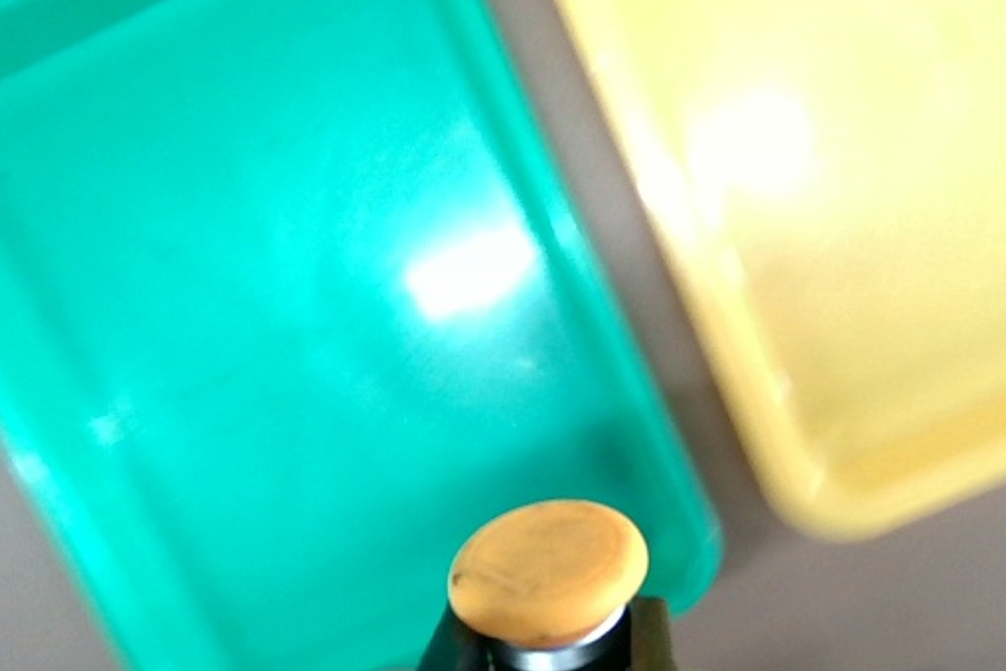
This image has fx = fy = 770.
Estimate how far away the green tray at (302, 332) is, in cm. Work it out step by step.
Actual size ≈ 25.1 cm
Edges: (2, 441), (560, 191)
Apparent size = sqrt((560 - 2)^2 + (441 - 191)^2) = 611 px
Depth = focal length * actual size / apparent size = 770 * 25.1 / 611 = 31.6 cm
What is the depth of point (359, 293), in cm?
32.3
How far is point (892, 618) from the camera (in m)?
0.340
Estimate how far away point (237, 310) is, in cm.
32.4
